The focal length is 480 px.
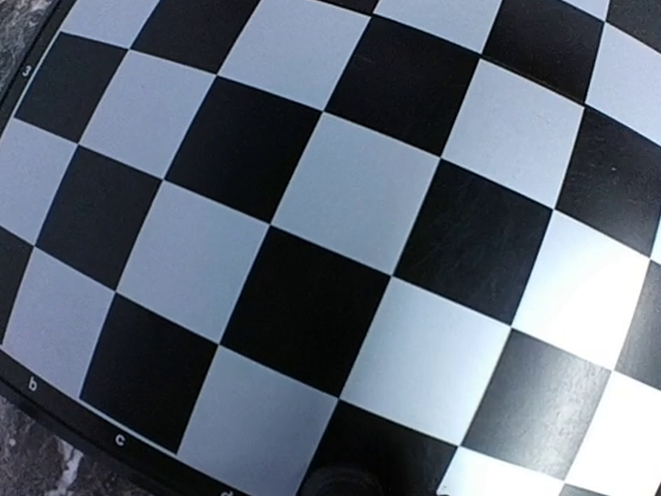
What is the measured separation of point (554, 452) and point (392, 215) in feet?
0.238

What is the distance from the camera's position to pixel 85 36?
0.127 metres

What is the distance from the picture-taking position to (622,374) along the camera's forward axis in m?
0.104

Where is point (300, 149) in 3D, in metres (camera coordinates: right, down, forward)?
(-0.007, -0.024, 0.117)

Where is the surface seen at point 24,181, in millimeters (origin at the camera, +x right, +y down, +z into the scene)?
(-91, -20, 122)

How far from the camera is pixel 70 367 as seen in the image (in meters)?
0.114

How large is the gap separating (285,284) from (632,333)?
0.090 m

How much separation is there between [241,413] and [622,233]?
10.7cm

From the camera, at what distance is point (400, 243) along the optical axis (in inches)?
4.42

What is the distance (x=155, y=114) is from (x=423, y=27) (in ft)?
0.250

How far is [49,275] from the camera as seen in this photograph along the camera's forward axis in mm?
118

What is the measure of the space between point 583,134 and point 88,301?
13.9 cm

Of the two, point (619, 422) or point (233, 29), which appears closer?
point (619, 422)

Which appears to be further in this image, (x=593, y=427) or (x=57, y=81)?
(x=57, y=81)

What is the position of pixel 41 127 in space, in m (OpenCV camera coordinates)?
(-0.088, -0.037, 0.124)

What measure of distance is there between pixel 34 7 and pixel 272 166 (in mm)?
134

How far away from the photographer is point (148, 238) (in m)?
0.117

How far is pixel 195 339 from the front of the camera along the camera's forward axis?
0.113m

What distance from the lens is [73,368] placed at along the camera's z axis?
114 millimetres

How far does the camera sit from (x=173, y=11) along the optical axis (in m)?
0.125
